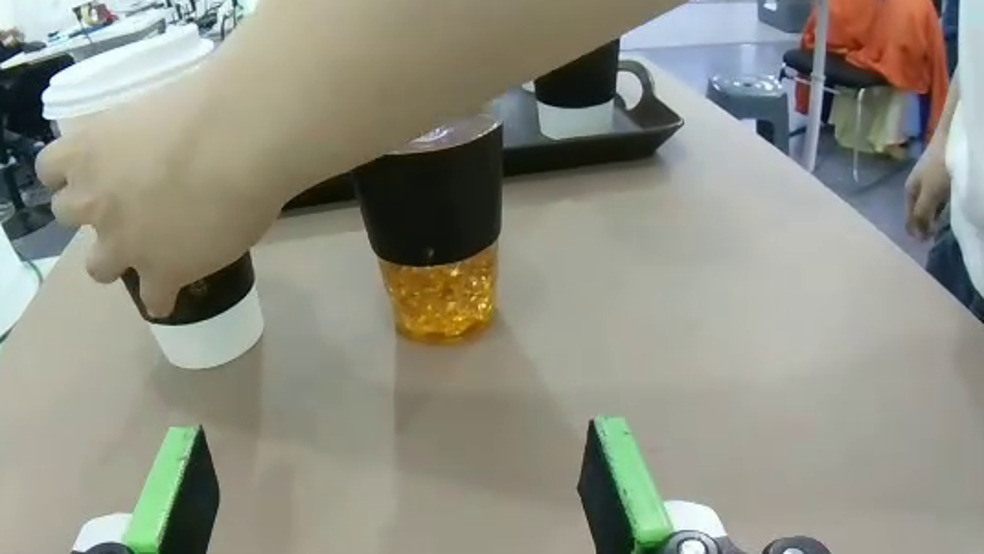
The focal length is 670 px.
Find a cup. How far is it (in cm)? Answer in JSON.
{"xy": [431, 196], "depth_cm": 28.7}
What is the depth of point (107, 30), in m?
2.02
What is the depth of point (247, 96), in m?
0.20
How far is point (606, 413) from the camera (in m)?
0.28
